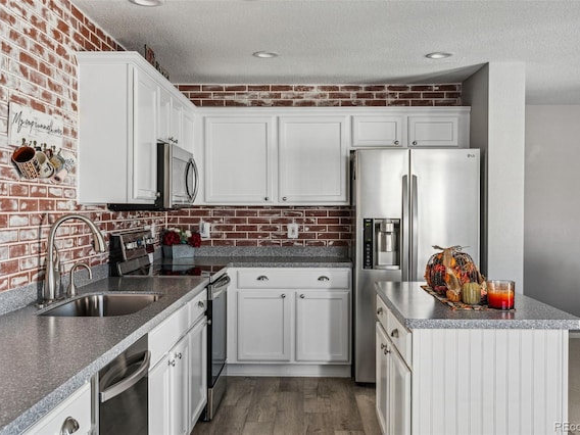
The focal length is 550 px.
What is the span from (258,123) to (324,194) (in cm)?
78

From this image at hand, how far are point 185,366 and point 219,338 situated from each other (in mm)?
839

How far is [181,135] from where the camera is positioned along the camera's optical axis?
156 inches

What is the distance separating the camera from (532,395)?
2124 mm

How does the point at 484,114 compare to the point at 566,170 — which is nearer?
the point at 484,114

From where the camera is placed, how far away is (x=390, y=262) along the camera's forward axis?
4047 millimetres

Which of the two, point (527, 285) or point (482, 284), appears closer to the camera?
point (482, 284)

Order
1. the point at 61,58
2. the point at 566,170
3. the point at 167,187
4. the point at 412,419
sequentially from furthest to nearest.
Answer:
1. the point at 566,170
2. the point at 167,187
3. the point at 61,58
4. the point at 412,419

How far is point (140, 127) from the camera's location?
9.67 ft

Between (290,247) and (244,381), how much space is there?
1161 mm

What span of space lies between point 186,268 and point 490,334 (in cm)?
221

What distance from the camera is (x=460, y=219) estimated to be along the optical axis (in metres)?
3.95

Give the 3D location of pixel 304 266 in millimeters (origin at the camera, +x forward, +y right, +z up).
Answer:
(4171, 112, -367)

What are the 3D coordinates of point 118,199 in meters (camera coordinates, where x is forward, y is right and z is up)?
(2.84, -0.88, 0.09)

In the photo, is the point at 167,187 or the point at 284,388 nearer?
the point at 167,187

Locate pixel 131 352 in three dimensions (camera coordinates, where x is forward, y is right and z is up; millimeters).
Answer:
(1930, -555, -473)

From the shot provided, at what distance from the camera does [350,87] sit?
468cm

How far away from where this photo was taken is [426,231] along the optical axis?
156 inches

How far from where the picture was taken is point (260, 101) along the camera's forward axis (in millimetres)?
4693

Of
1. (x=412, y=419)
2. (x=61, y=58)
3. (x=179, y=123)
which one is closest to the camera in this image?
(x=412, y=419)

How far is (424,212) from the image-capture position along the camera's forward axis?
156 inches

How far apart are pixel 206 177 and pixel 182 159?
0.96 meters

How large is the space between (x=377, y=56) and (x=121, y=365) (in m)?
2.78
